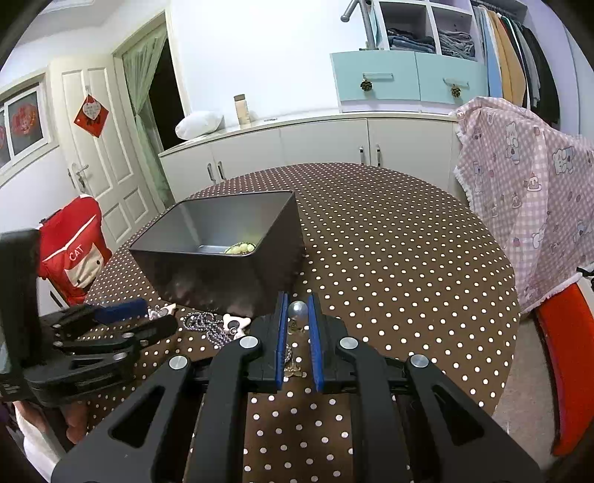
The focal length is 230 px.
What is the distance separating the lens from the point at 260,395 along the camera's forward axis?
0.122 metres

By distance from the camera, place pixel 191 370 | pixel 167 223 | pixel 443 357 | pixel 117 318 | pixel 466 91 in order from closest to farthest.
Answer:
pixel 191 370, pixel 443 357, pixel 117 318, pixel 167 223, pixel 466 91

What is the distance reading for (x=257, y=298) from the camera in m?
0.152

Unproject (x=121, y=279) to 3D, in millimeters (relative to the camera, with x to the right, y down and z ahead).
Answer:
(-242, 51, 249)

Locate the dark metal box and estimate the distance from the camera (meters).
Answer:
(208,256), 0.139 meters

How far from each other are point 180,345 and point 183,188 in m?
1.256

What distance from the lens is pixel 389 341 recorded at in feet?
0.452

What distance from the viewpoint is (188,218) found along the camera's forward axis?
0.250 meters

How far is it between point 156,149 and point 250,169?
1.771 m

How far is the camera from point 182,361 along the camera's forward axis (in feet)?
0.199

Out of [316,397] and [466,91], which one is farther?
[466,91]

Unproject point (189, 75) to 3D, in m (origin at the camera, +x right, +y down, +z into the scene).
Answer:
(-0.770, -1.201, 1.189)

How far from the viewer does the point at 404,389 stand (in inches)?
2.22

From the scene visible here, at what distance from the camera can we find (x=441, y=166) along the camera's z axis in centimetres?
80.2

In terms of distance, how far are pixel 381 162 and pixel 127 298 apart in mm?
959

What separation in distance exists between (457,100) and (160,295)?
1179 millimetres

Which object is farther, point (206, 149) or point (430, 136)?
point (206, 149)

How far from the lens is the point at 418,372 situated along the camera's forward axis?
0.185 ft

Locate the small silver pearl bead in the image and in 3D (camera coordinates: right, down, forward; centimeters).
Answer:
(298, 309), at (0.1, 3.6, 12.1)
